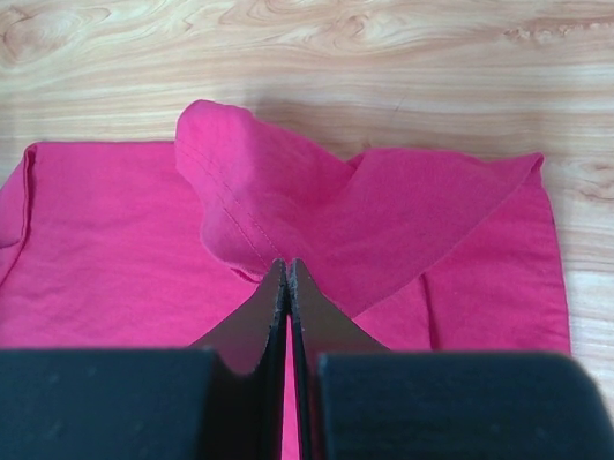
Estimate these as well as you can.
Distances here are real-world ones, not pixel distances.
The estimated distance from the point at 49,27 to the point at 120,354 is 468 millimetres.
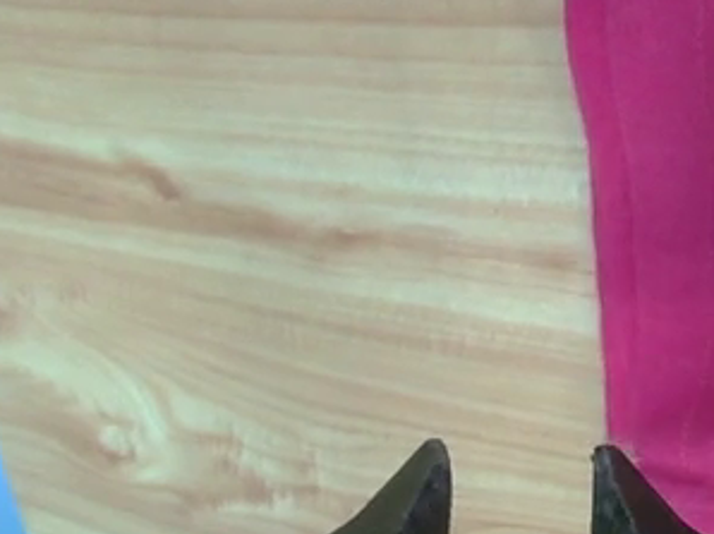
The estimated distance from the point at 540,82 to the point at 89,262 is 155 millimetres.
